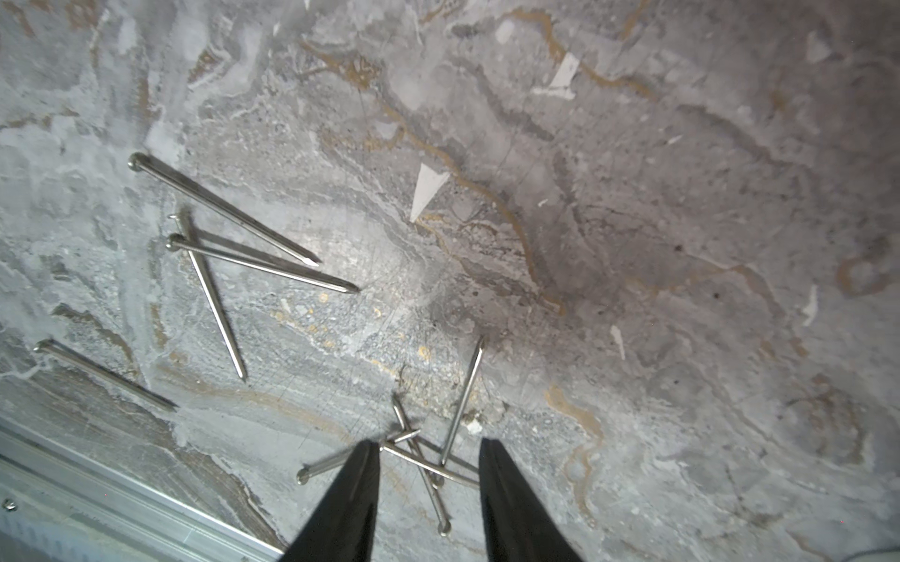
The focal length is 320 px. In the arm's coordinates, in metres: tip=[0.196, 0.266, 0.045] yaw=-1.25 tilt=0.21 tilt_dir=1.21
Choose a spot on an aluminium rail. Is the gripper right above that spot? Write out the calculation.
Aluminium rail: pixel (98, 501)
Spot straight below the gripper: (453, 381)
Gap right in the image ≈ -0.234 m
Gap up in the image ≈ -0.120 m
Image right, in the arm's axes = (cos(yaw), sin(yaw)) = (cos(-1.25), sin(-1.25)) = (0.315, -0.949)
Image up, in the arm's axes = (-sin(yaw), cos(yaw)) = (0.949, 0.315)
Move = gap right × image right + gap up × image up = -0.234 × (0.315, -0.949) + (-0.120) × (0.949, 0.315) = (-0.188, 0.184) m
New position = tip + move = (0.196, 0.266) + (-0.188, 0.184) = (0.008, 0.450) m
Distance to move = √((-0.188)² + 0.184²) = 0.263 m
Lined up (within 0.02 m)? 0.263 ≥ 0.02, so no
